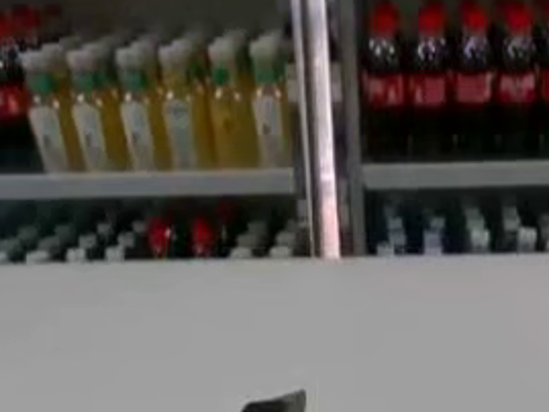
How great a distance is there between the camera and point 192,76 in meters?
1.171

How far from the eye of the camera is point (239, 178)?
3.749 ft

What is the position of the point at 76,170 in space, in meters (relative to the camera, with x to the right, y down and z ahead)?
(-0.317, -0.056, 1.227)

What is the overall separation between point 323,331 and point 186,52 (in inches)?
30.29

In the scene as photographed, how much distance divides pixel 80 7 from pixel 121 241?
49.8 centimetres

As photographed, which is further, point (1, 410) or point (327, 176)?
point (327, 176)

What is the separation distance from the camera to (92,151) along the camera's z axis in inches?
47.48

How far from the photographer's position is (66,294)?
0.597m

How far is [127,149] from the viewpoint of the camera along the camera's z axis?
1211mm

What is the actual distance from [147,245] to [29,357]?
0.796m

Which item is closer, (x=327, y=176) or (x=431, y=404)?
(x=431, y=404)

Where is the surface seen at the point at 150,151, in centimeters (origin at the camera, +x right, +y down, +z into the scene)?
(-19.5, -8.6, 118.9)

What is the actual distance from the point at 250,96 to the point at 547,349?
31.42 inches

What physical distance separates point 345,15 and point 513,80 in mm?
279

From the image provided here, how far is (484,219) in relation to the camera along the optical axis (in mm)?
1230

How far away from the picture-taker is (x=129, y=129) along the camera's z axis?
1180 millimetres

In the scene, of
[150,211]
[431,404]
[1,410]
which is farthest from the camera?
[150,211]

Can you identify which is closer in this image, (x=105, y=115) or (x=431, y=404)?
(x=431, y=404)

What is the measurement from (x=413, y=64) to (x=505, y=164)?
216 millimetres

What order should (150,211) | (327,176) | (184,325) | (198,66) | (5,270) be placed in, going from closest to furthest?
(184,325)
(5,270)
(327,176)
(198,66)
(150,211)

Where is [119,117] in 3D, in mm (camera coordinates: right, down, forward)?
(-244, -142, 1204)

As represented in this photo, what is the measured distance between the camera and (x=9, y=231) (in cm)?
142.7

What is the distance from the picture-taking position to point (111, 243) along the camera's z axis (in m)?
1.342
